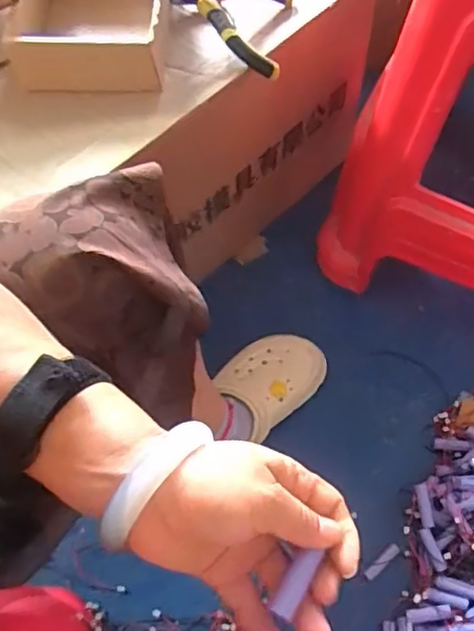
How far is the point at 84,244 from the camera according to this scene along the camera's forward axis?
36.0 centimetres

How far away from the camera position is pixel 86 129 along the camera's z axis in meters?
0.572

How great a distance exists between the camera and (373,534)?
0.675 metres

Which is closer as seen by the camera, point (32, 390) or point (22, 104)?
point (32, 390)

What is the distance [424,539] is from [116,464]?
0.502 m

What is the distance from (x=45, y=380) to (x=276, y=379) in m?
0.453

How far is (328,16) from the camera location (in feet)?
2.093

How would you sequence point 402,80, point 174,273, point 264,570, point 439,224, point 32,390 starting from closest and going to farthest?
1. point 32,390
2. point 264,570
3. point 174,273
4. point 402,80
5. point 439,224

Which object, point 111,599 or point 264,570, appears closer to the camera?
point 264,570

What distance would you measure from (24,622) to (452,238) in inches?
22.70

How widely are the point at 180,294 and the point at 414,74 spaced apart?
1.088ft

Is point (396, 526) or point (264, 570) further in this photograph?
point (396, 526)

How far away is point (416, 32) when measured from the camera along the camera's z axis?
1.724 ft

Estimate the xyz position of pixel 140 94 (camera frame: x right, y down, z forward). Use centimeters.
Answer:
(-8.5, -20.8, 58.6)

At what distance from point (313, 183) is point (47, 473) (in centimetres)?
69.9

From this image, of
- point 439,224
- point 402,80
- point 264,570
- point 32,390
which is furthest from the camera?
point 439,224

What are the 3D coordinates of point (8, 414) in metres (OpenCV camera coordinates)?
(-0.103, 0.047, 0.297)

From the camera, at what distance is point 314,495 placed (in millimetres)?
326

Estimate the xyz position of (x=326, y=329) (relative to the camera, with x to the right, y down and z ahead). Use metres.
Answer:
(0.137, 0.021, 0.858)

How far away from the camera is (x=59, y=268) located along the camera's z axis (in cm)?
35.5

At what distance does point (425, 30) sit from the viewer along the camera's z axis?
0.509m

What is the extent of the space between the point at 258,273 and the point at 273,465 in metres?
0.573

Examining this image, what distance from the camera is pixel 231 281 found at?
2.828 feet
